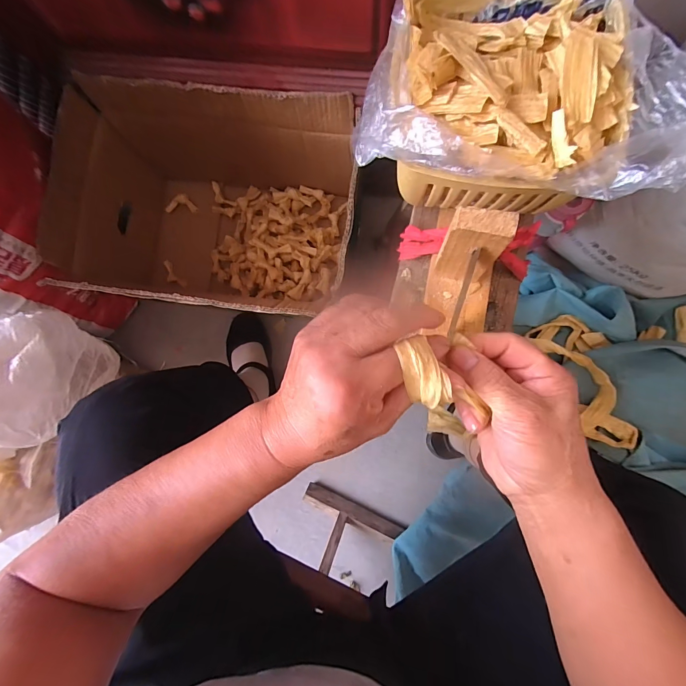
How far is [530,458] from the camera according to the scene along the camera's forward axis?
205 millimetres

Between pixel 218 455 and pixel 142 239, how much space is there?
0.65 m

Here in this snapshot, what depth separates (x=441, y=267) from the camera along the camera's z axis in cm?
32.2

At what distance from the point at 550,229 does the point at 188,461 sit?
0.59 meters

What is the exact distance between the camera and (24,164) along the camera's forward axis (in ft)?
1.50

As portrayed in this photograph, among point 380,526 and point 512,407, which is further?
point 380,526

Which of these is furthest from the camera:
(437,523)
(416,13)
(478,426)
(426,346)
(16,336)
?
(437,523)

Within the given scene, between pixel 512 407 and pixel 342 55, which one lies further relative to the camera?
pixel 342 55

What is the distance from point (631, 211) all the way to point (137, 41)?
0.70 meters

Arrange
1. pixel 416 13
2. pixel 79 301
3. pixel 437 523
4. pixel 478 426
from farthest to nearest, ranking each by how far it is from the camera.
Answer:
pixel 79 301 → pixel 437 523 → pixel 416 13 → pixel 478 426

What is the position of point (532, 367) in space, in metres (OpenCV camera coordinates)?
(0.123, 0.016, 0.224)

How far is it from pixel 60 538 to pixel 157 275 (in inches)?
25.80

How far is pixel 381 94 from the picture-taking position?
292mm

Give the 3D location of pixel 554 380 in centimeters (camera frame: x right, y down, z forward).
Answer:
(13.3, 2.3, 21.8)

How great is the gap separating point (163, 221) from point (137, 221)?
0.07 m

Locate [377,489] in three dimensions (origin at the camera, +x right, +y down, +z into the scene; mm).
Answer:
(69, 295, 693)

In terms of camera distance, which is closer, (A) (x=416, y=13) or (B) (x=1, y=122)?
(A) (x=416, y=13)

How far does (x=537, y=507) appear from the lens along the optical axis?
22.1 cm

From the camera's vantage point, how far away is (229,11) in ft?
1.29

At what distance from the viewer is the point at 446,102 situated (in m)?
0.28

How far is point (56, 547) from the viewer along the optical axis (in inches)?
8.63

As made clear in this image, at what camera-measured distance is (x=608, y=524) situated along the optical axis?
0.21 meters

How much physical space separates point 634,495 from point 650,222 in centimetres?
40.0
